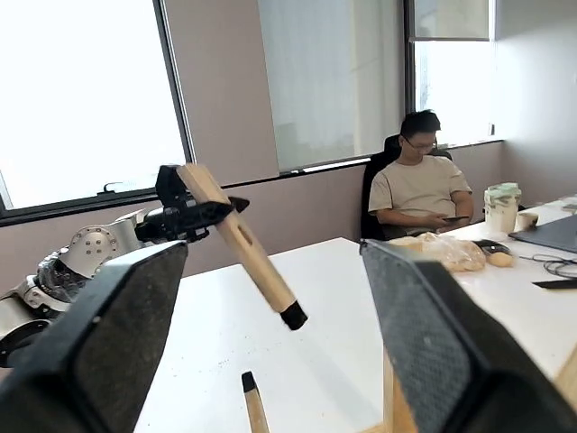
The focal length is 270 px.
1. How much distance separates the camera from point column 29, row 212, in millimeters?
About 1283 mm.
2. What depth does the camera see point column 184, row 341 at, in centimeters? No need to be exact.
About 55 cm.
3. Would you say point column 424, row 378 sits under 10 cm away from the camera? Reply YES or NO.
YES.
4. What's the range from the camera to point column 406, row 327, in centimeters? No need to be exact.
About 7 cm.
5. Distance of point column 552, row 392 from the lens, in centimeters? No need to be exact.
About 4 cm.
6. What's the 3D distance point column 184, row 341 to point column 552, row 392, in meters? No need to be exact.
About 0.59 m.
